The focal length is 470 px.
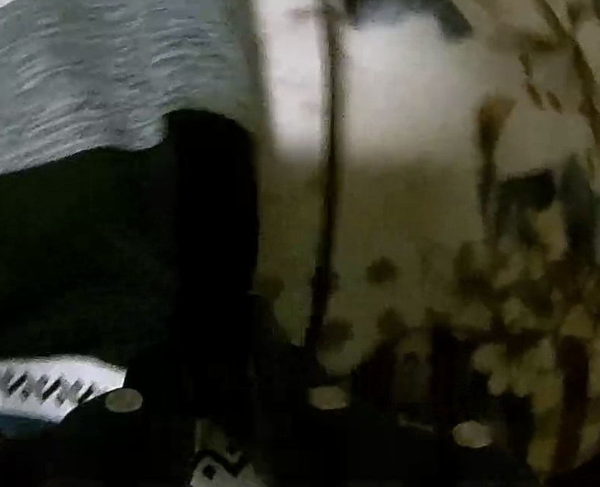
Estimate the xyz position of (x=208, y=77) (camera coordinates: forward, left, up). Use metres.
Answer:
(0.233, 0.047, 0.087)

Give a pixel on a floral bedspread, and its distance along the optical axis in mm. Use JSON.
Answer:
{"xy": [556, 48], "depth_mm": 310}

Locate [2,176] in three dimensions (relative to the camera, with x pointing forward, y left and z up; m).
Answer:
(0.204, 0.152, 0.032)

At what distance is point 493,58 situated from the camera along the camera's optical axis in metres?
0.294

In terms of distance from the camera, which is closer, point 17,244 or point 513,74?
point 17,244

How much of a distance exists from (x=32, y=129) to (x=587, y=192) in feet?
1.189

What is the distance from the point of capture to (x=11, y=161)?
206 millimetres

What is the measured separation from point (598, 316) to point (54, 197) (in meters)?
0.359

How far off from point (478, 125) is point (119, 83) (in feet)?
0.730

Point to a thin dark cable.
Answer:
[328, 125]

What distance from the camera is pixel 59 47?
0.706 feet

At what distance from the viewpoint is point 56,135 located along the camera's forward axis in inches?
8.32

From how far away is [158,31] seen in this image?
0.756 ft

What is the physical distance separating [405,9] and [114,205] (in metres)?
0.228

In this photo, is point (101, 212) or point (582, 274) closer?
point (101, 212)

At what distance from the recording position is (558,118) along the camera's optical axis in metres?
0.299

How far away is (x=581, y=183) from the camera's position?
0.297m

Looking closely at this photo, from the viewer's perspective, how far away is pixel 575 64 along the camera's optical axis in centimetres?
31.2
